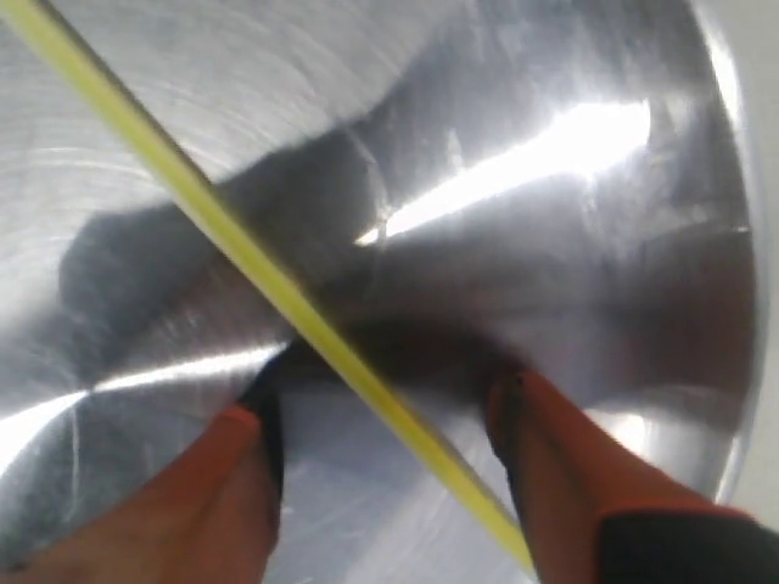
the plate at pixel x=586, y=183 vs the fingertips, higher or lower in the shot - Higher
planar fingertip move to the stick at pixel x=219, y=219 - Left by 3.2 cm, up by 4.3 cm
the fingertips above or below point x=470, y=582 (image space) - Above
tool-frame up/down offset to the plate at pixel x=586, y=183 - Up by 4.9 cm
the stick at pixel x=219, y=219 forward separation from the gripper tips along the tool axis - 0.5 cm
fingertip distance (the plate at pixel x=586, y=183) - 6.1 cm
